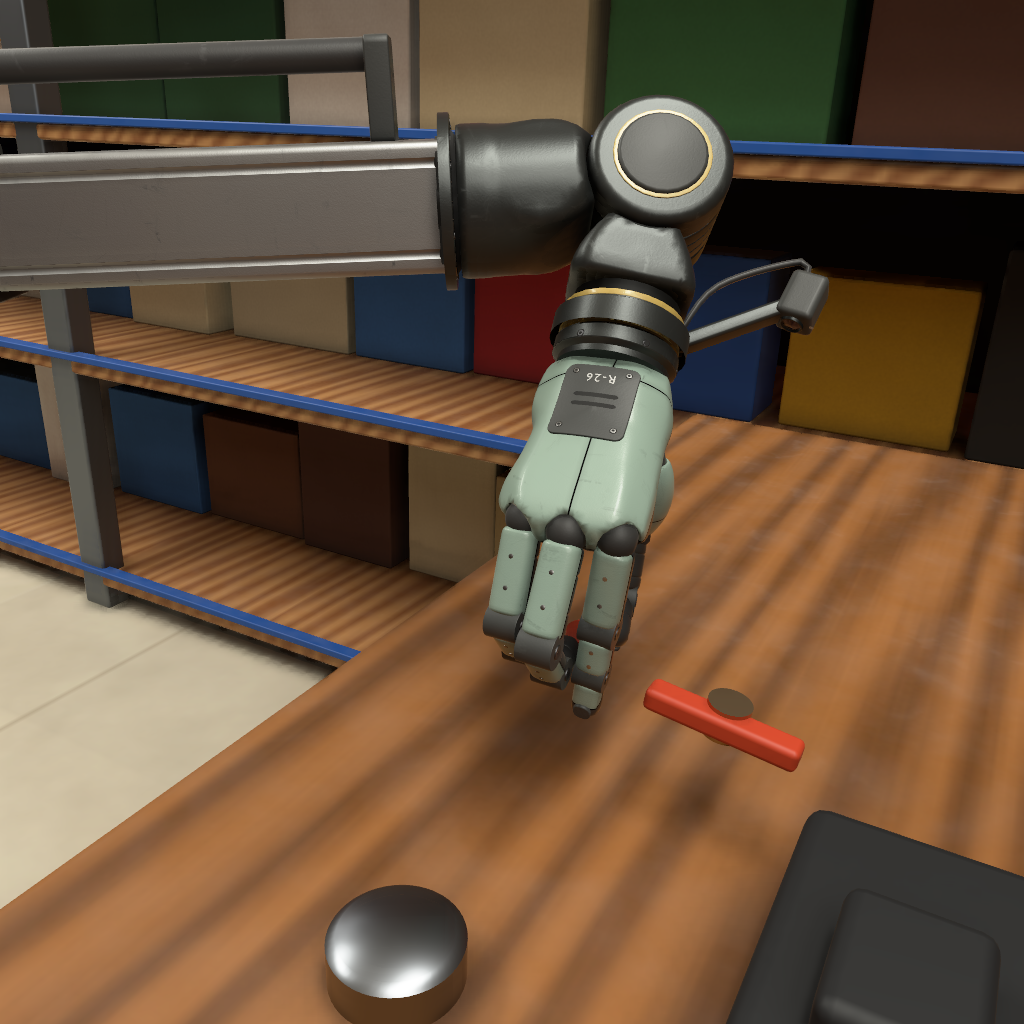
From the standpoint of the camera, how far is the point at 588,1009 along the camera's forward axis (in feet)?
1.116

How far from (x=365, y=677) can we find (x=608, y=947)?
22.3 centimetres

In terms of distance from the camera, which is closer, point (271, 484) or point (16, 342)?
point (16, 342)

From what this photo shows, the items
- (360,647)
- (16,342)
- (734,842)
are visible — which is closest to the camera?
(734,842)

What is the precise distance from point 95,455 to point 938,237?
6.028 ft

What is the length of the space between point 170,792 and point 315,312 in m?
1.780

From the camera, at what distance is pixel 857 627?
61.2 cm

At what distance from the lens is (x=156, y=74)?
43.8 cm

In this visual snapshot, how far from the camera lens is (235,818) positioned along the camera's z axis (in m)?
0.427

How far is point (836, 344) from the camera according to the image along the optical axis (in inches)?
63.43

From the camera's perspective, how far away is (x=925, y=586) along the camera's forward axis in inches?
26.44

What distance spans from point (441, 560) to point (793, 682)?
1669mm

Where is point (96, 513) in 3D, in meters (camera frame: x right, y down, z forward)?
(-0.930, 0.003, 2.115)

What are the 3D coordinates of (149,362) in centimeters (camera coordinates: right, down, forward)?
(-76.0, -31.4, 198.3)

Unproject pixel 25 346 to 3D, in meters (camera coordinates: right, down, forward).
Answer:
(-1.043, -0.355, 2.027)

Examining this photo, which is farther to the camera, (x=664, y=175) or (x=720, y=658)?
(x=720, y=658)

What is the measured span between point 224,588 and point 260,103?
3.444 feet

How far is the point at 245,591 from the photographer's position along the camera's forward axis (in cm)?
211.7

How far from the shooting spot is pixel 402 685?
53.2cm

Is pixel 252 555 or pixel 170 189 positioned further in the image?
pixel 252 555

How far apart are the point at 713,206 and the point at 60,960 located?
1.354 feet

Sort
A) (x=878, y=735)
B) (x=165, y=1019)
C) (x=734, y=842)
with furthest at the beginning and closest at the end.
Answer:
(x=878, y=735) > (x=734, y=842) > (x=165, y=1019)

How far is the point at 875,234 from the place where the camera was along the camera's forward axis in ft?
6.451
